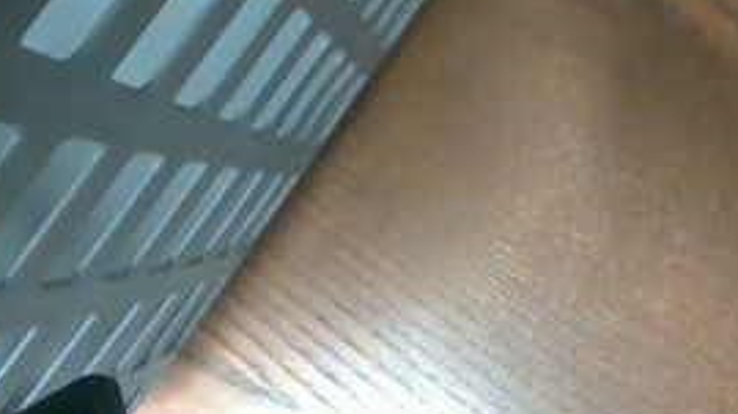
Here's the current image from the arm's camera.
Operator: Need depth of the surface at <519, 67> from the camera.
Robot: approx. 310 millimetres
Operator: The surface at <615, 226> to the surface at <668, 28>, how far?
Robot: approx. 72 millimetres
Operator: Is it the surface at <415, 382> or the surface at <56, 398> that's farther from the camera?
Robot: the surface at <415, 382>
